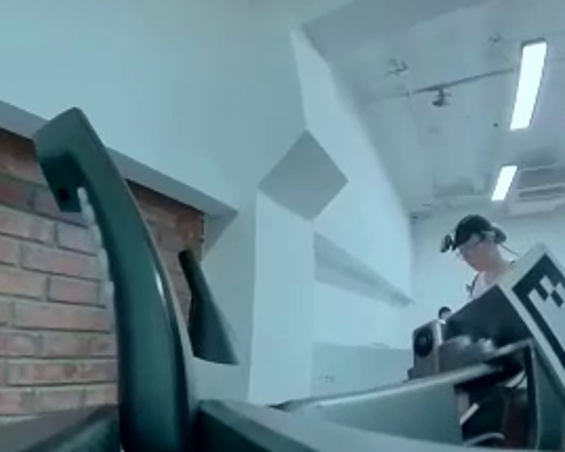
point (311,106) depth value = 0.955 meters.
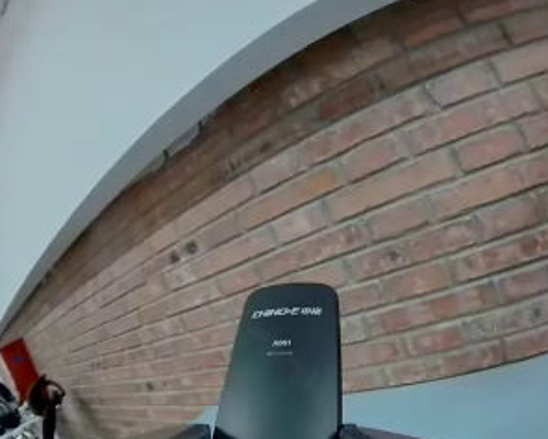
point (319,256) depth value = 0.532 meters.
